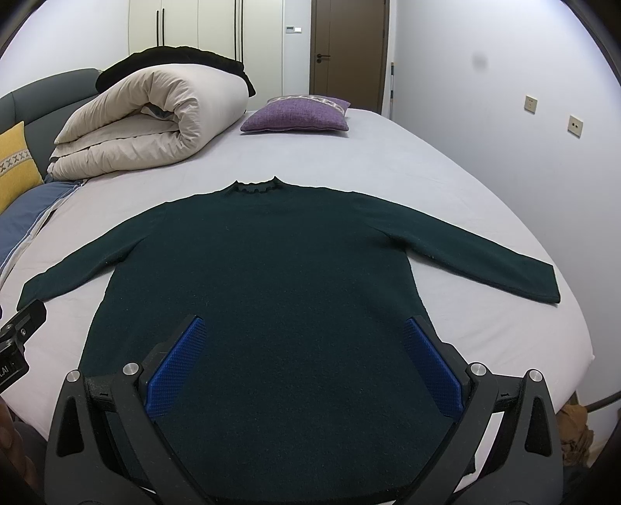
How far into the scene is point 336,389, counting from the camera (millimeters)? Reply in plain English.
Relative to the camera, point 336,389 sits at a depth of 195 millimetres.

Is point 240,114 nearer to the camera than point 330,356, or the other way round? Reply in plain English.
Point 330,356 and point 240,114 differ in depth, and the closer of them is point 330,356.

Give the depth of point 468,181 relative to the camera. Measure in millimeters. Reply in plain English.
From where the picture was taken, point 468,181 is about 597 millimetres away.

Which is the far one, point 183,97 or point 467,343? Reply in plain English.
In terms of distance to the camera, between point 183,97 and point 467,343 the larger belongs to point 183,97.

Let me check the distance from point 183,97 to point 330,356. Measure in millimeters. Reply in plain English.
The distance from point 183,97 to point 330,356 is 742 millimetres.

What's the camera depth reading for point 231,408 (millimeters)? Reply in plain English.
The image puts point 231,408 at a depth of 183 millimetres.

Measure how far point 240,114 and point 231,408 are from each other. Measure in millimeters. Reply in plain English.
As the crow flies, point 240,114 to point 231,408 is 1110 millimetres.

